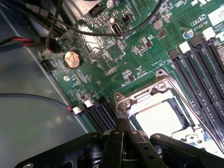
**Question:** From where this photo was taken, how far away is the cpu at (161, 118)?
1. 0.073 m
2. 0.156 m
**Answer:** 2.

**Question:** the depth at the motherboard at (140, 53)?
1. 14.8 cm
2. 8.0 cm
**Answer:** 1.

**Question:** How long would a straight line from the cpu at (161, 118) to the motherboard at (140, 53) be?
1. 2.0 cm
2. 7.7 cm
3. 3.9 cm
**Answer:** 2.

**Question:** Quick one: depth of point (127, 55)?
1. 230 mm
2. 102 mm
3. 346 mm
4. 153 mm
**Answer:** 4.

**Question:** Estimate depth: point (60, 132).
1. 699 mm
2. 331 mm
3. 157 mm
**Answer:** 3.

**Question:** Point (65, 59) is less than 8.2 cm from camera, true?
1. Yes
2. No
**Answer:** 2.

